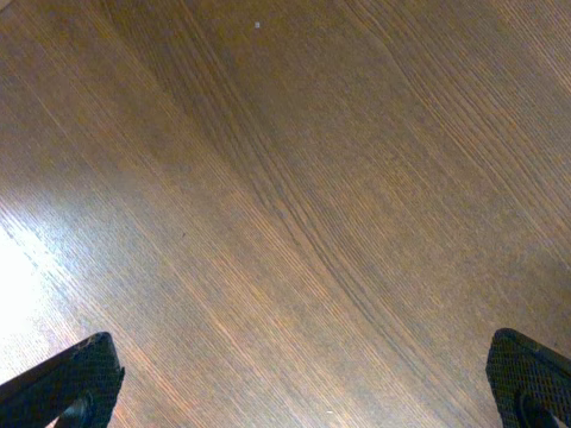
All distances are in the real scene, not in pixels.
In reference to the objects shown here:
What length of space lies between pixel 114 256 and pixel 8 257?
101 mm

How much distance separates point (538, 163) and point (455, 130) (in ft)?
0.262

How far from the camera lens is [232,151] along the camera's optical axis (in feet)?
1.157

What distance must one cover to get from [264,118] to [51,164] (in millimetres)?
202

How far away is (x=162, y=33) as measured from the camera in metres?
0.359

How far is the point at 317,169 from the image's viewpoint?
1.135 feet

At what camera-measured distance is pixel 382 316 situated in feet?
1.116

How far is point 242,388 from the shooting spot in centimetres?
35.1

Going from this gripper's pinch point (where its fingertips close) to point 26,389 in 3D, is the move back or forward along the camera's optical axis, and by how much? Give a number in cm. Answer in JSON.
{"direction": "back", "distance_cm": 2.7}

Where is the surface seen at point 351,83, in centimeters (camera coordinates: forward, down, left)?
(34.4, -11.7, -6.0)

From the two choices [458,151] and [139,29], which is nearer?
[458,151]

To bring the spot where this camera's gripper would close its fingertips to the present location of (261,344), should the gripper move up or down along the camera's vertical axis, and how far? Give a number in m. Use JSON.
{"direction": "down", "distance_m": 0.084}

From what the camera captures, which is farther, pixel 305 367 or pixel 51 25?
pixel 51 25

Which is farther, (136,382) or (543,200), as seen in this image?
(136,382)

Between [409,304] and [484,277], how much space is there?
0.071 m

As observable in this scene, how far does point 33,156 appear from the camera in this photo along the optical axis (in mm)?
369

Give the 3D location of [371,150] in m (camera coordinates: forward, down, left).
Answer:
(0.342, -0.057, -0.077)

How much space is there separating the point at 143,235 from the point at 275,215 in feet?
0.401

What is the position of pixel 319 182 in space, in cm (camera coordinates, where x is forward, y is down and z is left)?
(34.6, -2.8, -3.1)

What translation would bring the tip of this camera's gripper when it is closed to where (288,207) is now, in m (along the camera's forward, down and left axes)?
(0.253, -0.040, 0.002)

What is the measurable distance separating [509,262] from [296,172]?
206 millimetres

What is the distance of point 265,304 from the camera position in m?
0.349

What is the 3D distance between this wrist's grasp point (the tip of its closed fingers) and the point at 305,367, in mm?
272

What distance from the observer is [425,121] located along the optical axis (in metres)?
0.338

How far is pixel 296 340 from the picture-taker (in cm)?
34.7
